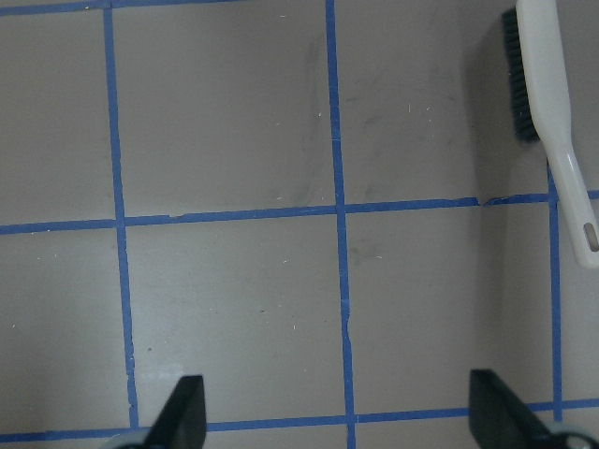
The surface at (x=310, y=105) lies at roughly 0.48 metres from the camera.
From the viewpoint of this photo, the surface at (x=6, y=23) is 0.47 metres away.
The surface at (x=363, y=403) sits 0.49 metres from the camera.
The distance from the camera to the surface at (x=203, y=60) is 0.47 metres.
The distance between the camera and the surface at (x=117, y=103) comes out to 0.48 metres.
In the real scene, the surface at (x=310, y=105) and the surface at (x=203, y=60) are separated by 0.13 metres, point to point.
